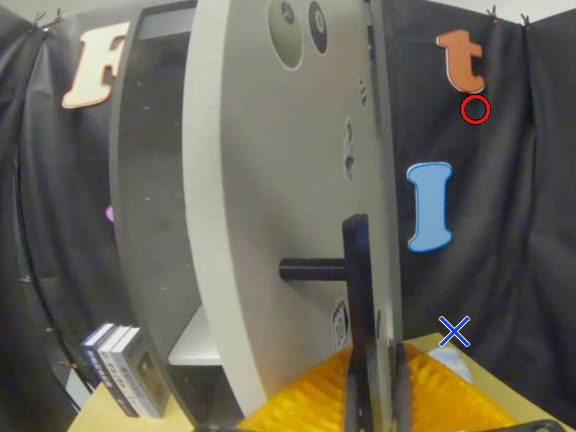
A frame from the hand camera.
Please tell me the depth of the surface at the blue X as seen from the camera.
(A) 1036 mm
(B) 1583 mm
(A) 1036 mm
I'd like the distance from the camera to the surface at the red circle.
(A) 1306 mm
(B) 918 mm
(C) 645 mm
(B) 918 mm
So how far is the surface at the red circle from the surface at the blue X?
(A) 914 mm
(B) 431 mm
(A) 914 mm
